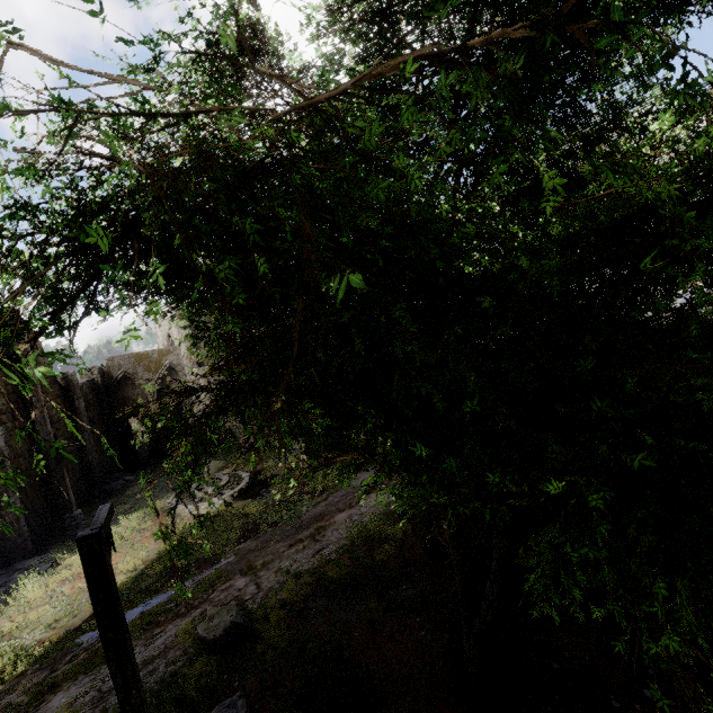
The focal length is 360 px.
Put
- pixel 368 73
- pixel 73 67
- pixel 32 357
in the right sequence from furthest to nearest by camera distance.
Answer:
pixel 32 357 > pixel 368 73 > pixel 73 67

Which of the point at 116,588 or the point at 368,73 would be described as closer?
the point at 368,73

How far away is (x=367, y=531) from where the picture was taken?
13111mm

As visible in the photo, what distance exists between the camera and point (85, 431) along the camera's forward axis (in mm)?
25445

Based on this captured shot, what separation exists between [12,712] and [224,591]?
5.18m

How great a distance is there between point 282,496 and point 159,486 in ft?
37.5

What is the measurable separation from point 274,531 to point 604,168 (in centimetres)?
1613

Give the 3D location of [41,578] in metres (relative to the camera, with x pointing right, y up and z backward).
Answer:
(-12.41, -8.75, -14.20)

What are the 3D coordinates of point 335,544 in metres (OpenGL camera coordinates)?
(-0.78, -6.79, -12.98)

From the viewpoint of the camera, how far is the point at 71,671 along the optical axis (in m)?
9.67

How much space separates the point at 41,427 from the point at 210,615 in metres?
17.3

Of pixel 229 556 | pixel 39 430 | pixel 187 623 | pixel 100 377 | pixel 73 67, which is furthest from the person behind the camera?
pixel 100 377

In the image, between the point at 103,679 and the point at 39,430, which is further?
the point at 39,430

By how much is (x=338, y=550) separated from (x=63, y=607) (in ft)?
32.1

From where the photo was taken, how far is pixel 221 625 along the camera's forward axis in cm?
1005

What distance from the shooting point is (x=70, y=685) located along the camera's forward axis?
933 cm

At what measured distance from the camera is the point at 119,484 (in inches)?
1034

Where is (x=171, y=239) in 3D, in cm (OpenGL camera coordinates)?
(-127, 80, -247)

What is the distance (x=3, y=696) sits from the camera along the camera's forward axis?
9.40 meters

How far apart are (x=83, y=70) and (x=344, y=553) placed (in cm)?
1375

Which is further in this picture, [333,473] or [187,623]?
[333,473]

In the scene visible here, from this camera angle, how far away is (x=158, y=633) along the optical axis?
10.5 meters

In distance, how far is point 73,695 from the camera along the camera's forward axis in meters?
8.99
